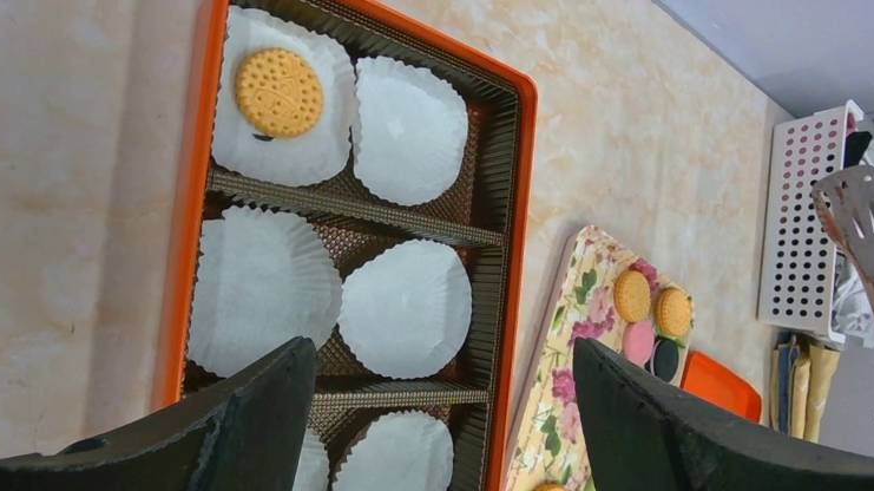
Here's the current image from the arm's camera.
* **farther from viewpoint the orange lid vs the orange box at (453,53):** The orange lid.
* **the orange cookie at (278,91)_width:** 5 cm.
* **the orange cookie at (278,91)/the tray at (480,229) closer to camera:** The orange cookie.
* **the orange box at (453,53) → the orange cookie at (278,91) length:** 11 cm.
